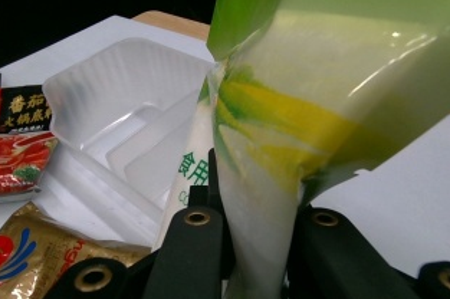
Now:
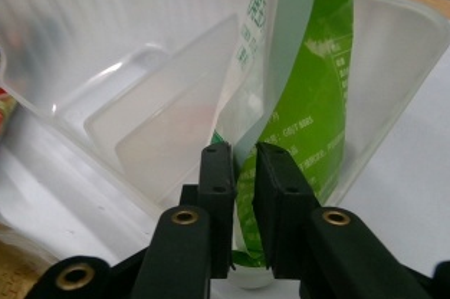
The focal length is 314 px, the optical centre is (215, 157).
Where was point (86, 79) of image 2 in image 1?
[103, 127]
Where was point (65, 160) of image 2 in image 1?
[88, 179]
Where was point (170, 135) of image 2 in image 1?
[154, 161]
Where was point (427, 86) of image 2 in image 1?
hidden
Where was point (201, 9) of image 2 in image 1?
[179, 83]
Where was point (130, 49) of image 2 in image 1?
[133, 106]
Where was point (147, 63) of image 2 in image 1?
[144, 116]
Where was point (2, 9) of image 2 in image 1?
[56, 87]
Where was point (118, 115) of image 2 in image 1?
[125, 149]
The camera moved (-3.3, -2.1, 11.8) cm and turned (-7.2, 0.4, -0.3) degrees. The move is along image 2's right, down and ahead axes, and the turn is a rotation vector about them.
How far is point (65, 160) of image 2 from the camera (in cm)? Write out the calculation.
Same point in image 1: (88, 179)
Lens distortion: small
Corrected for the turn = (88, 179) rotated by (7.2, -0.4, 0.3) degrees = (86, 139)
Disparity in x = 86 - 65 = 21 px
Pixels from centre = 86 - 215 = -129 px
Depth = (focal length * move right - pixels from centre * move ahead) / disparity = (314 * (-3.3) - (-129) * 11.8) / 21 = (-1036.2 - (-1522.2)) / 21 = 486 / 21 = 23.1 cm
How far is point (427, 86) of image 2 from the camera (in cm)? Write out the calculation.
Same point in image 1: hidden, so can't triangulate
Depth ≈ 24.1 cm
